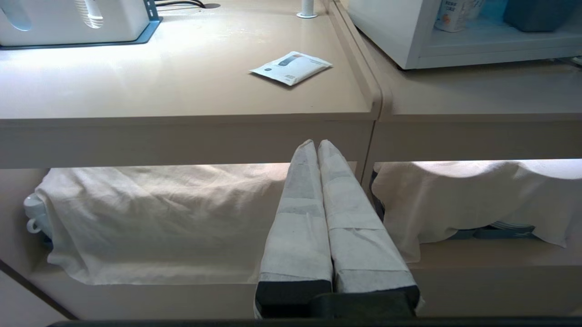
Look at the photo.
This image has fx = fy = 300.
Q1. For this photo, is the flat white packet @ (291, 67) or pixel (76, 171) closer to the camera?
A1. flat white packet @ (291, 67)

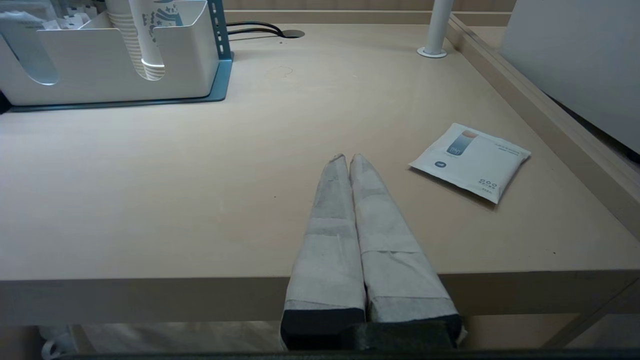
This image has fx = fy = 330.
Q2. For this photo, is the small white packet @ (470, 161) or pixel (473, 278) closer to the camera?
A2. pixel (473, 278)

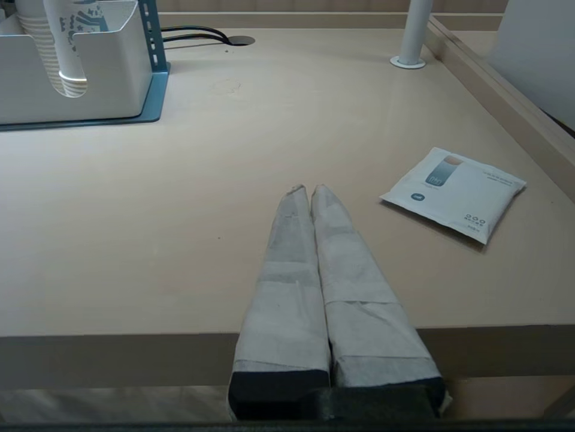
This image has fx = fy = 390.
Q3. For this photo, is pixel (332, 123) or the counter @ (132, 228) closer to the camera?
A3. counter @ (132, 228)

